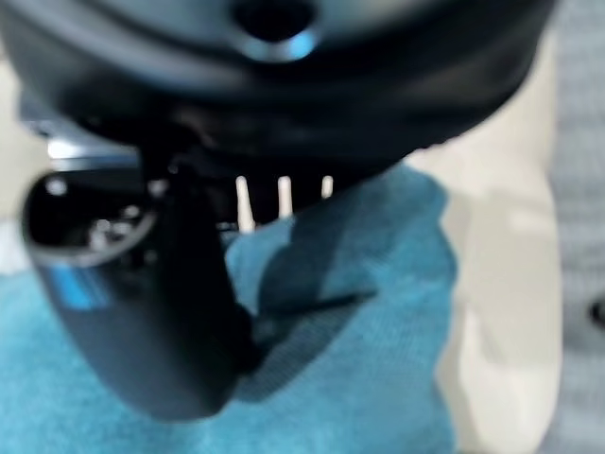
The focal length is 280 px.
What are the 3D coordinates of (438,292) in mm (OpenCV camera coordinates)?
(54, 22, 114)

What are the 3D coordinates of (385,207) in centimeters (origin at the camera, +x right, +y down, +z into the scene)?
(3.2, -1.1, 10.9)

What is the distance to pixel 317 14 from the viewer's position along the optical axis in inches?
1.49

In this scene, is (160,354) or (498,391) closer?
(160,354)

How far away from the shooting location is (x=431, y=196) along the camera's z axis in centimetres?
11.5

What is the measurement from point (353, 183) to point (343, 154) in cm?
3.0

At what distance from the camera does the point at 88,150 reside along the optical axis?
0.176 ft

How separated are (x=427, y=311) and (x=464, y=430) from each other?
0.096 m

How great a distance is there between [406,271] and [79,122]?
10.5 cm

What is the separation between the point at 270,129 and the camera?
55 millimetres

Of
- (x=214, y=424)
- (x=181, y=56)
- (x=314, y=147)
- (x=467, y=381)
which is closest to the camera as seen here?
(x=181, y=56)

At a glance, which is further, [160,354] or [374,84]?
[160,354]

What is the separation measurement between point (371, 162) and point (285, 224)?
0.140 ft

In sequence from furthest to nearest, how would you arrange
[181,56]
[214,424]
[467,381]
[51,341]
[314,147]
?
[467,381] → [51,341] → [214,424] → [314,147] → [181,56]

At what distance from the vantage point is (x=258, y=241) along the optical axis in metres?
0.106

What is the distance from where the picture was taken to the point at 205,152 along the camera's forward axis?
0.069 metres

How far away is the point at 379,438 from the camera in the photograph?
10.5cm

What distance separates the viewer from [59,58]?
0.042 metres

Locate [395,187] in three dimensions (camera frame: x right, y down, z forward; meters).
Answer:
(0.036, -0.019, 0.110)

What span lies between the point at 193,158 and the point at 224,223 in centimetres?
4.2

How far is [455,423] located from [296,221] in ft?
0.463

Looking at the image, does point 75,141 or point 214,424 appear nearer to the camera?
point 75,141

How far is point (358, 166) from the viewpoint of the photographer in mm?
77
